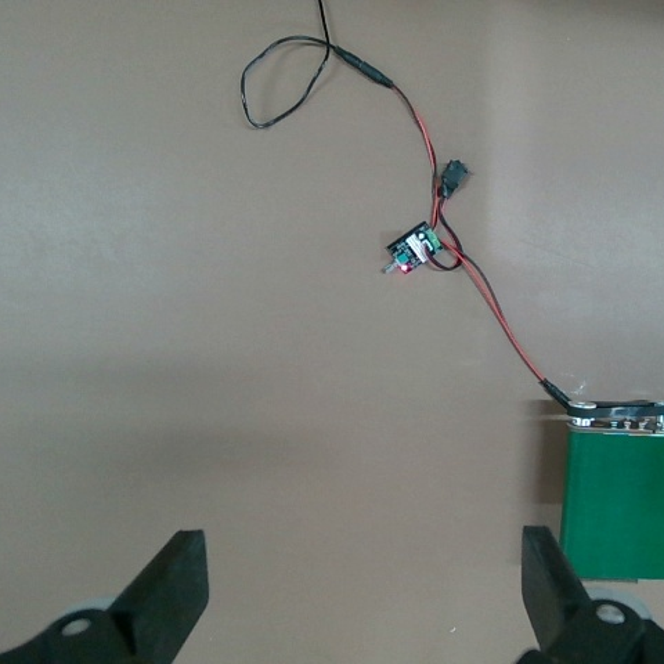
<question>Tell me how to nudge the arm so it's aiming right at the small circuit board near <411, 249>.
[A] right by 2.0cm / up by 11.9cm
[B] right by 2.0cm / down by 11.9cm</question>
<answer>[A] right by 2.0cm / up by 11.9cm</answer>
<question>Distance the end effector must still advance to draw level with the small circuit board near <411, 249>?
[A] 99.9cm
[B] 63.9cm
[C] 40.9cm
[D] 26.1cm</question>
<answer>[C] 40.9cm</answer>
